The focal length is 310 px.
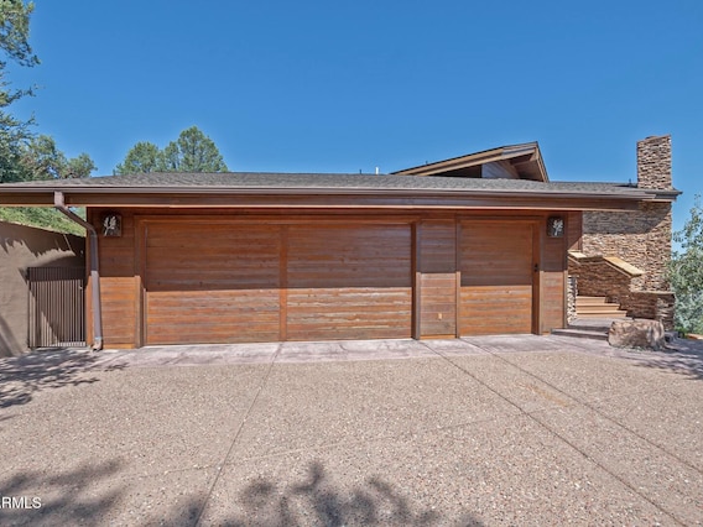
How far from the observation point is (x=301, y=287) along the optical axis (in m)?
5.89

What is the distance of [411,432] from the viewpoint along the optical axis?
8.75 feet

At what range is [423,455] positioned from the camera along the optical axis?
233cm

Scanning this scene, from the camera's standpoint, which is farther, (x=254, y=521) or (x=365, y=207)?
(x=365, y=207)

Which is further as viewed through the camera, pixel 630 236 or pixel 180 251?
pixel 630 236

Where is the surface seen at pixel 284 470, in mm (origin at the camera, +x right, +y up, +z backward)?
(-476, -1455, -2146)

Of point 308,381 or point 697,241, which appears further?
point 697,241

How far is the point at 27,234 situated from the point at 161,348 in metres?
3.12

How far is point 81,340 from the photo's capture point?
18.3 ft

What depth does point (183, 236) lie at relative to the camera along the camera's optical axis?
18.6 ft

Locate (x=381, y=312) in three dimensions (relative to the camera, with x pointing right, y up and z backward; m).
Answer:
(0.59, -0.96, -6.07)

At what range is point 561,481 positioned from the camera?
80.4 inches

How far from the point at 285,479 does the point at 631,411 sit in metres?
3.38

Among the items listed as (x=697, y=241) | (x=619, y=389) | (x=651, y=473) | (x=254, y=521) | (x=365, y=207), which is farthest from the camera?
(x=697, y=241)

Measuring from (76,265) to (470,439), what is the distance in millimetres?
7878

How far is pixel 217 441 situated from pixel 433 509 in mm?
1760

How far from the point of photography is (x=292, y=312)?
587 centimetres

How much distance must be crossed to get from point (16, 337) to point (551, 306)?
9828mm

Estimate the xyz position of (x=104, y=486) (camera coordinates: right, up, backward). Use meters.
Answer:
(-1.60, -1.44, -1.96)

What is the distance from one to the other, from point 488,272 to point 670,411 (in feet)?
11.3

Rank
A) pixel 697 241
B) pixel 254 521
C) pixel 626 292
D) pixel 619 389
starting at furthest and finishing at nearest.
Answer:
1. pixel 697 241
2. pixel 626 292
3. pixel 619 389
4. pixel 254 521

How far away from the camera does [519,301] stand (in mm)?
6328

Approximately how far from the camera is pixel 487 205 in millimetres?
5394
